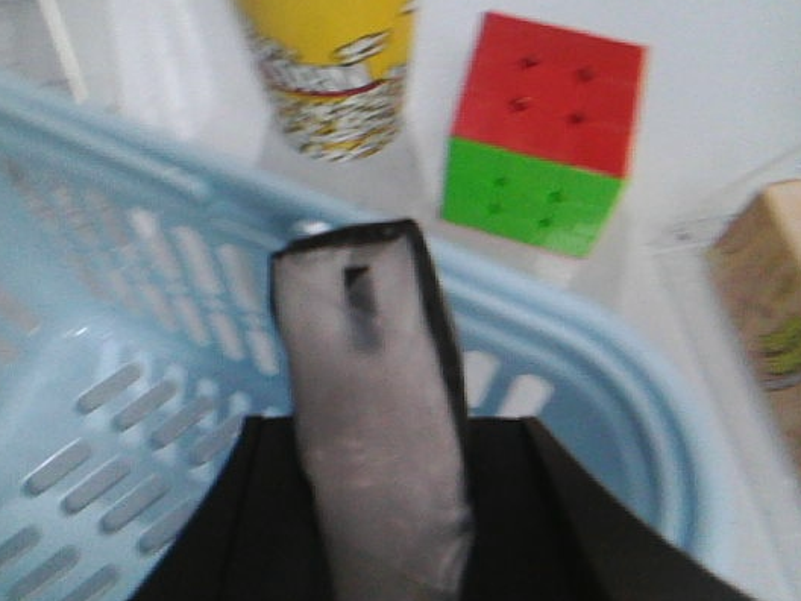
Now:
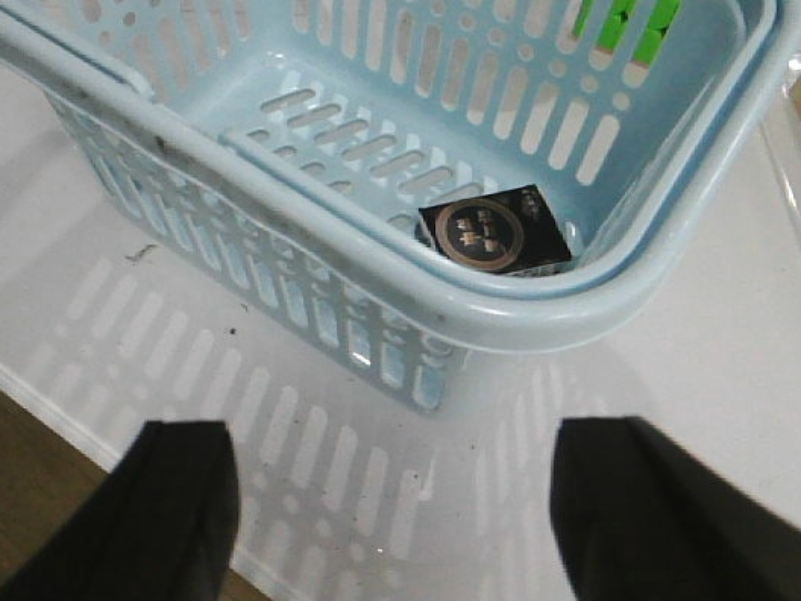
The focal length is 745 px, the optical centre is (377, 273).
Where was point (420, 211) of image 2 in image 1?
hidden
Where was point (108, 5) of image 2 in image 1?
out of view
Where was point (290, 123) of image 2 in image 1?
[116, 424]
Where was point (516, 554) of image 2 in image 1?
out of view
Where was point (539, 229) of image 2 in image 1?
hidden
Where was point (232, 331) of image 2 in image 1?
out of view
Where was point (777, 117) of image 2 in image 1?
[694, 293]
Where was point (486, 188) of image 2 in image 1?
hidden
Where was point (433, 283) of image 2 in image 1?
out of view
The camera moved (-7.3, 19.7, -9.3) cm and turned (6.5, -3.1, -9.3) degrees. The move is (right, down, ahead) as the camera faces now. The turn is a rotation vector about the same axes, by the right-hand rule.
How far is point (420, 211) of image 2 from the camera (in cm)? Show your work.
Same point in image 1: hidden, so can't triangulate
Depth ~ 41.6 cm
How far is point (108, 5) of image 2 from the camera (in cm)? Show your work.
Same point in image 1: out of view, so can't triangulate
Depth ~ 37.9 cm
